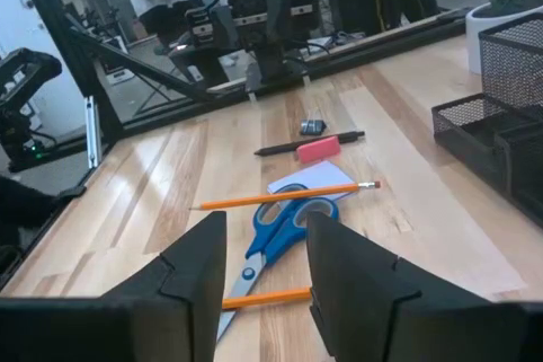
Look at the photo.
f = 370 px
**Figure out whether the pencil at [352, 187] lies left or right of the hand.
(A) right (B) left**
(A)

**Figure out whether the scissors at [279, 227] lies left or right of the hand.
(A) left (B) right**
(B)

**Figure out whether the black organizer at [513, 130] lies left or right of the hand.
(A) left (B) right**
(B)

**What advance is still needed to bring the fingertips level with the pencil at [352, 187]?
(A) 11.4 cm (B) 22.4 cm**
(B)

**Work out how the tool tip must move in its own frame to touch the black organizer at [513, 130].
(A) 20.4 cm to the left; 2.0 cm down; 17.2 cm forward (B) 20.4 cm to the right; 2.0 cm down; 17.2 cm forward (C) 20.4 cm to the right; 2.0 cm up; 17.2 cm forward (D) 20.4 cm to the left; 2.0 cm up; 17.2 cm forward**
(B)

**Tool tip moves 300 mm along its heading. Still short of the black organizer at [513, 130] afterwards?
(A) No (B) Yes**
(A)

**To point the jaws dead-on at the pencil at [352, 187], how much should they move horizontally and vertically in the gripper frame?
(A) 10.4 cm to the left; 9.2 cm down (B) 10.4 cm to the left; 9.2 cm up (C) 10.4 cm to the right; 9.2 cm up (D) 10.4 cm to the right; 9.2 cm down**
(D)

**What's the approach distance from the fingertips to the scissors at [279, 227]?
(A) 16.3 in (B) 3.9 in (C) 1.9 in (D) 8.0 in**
(D)

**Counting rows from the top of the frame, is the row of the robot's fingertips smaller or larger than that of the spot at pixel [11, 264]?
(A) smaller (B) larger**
(A)

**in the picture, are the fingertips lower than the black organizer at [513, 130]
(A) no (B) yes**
(B)

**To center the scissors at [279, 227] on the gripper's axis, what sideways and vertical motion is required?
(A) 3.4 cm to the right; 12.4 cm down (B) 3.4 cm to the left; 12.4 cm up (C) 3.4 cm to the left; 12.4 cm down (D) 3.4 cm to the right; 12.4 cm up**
(A)

